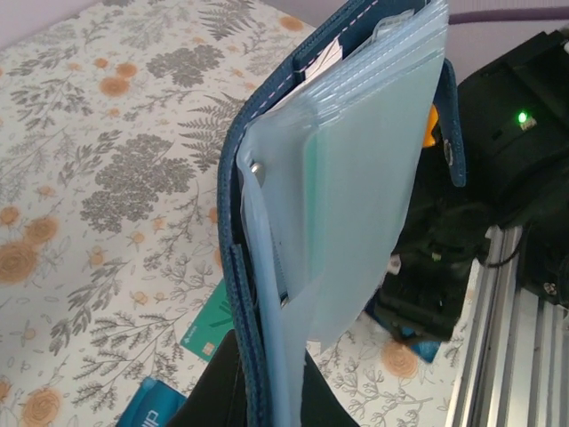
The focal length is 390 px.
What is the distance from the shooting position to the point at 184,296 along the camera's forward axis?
38.3cm

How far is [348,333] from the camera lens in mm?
408

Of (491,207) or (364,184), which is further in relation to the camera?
(491,207)

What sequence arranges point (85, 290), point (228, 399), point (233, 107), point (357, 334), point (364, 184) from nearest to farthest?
point (228, 399)
point (364, 184)
point (85, 290)
point (357, 334)
point (233, 107)

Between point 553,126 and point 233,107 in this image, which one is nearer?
point 553,126

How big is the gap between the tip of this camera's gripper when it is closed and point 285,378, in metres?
0.03

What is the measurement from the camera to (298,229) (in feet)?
0.27

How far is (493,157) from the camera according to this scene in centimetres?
21.7

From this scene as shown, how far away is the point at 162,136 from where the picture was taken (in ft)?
1.61

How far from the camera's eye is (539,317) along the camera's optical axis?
481 mm

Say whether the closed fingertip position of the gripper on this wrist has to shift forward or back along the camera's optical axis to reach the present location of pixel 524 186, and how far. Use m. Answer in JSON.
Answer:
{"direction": "forward", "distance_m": 0.123}

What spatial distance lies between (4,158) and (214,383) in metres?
0.48

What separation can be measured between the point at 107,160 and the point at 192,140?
11.1 centimetres

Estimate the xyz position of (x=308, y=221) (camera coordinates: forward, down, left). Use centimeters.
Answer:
(8.2, 0.2, -0.5)

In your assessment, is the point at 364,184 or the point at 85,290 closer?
the point at 364,184

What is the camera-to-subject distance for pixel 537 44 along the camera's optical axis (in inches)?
8.63

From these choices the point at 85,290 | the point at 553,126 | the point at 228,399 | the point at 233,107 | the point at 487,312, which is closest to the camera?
the point at 228,399

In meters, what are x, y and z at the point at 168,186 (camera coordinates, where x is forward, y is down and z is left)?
(0.452, -0.032, 0.140)

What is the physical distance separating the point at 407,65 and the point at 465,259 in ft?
0.85

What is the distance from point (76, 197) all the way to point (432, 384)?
0.43 meters

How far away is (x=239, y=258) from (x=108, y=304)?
1.133 ft

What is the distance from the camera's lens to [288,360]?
72 millimetres

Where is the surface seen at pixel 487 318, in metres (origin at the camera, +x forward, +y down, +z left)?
(0.463, 0.121, -0.234)

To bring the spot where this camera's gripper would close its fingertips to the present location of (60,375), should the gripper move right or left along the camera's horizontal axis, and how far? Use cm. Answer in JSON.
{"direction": "left", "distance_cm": 18.9}

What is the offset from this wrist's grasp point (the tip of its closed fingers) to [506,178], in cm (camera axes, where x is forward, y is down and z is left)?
(11.9, -5.3, -12.3)

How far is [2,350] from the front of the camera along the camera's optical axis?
0.31 m

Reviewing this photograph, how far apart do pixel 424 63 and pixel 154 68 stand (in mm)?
552
